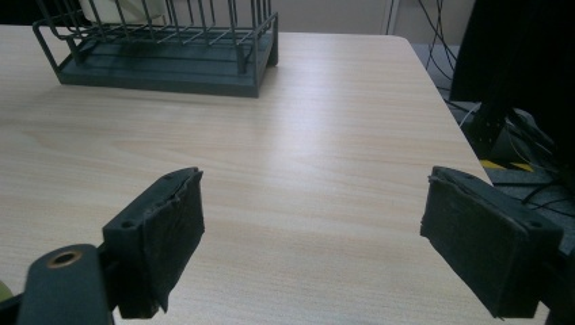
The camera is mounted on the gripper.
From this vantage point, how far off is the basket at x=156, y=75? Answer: Approximately 30.1cm
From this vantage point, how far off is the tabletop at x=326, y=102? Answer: Approximately 28.3cm
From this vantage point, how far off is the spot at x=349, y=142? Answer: Approximately 22.8cm
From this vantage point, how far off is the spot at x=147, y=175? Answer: Approximately 19.7cm
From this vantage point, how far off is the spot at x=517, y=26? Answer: Approximately 108.5cm
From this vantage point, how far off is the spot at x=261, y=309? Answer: Approximately 12.6cm
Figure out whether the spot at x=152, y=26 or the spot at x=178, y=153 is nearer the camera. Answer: The spot at x=178, y=153
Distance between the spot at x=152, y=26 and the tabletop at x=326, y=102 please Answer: Approximately 18.7cm
